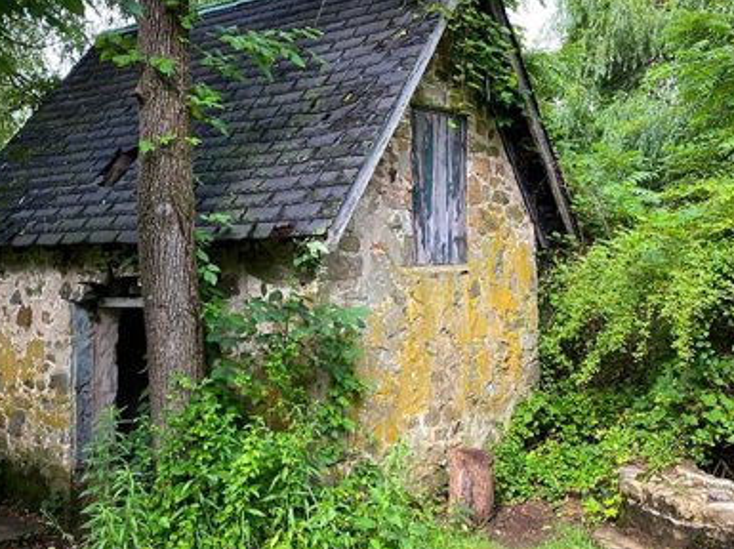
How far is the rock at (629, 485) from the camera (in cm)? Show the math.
Edge pixels: (630, 464), (630, 498)
Physical size ≈ 25.1 cm
Size in pixels = 498 - 464 = 34 px
Focal length ≈ 720 px
Depth = focal length × physical size / size in pixels = 720 × 25.1 / 34 = 531.5 cm
